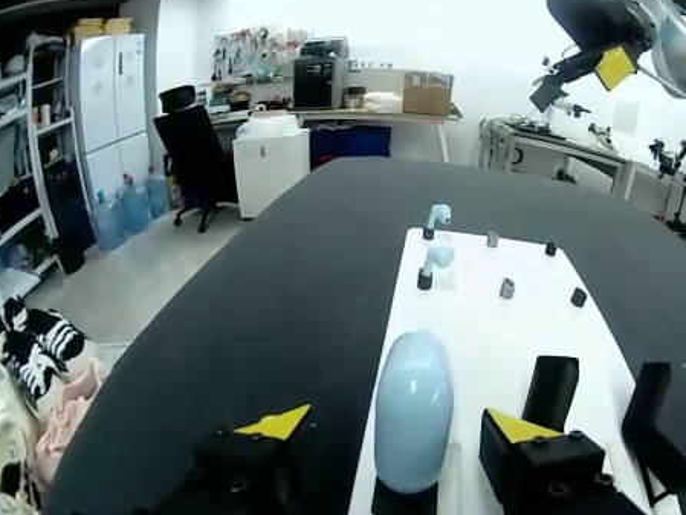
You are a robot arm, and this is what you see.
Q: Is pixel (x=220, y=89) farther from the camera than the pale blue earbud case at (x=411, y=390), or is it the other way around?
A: It would be pixel (x=220, y=89).
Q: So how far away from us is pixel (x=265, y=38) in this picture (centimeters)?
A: About 268.9 cm.
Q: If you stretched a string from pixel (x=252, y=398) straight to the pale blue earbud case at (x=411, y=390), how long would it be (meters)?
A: Just about 0.108 m.
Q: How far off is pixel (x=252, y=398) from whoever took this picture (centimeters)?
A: Close to 15.6 cm.
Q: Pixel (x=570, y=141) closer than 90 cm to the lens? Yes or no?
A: No
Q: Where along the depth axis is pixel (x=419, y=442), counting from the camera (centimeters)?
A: Pixel (x=419, y=442) sits about 7.7 cm away.
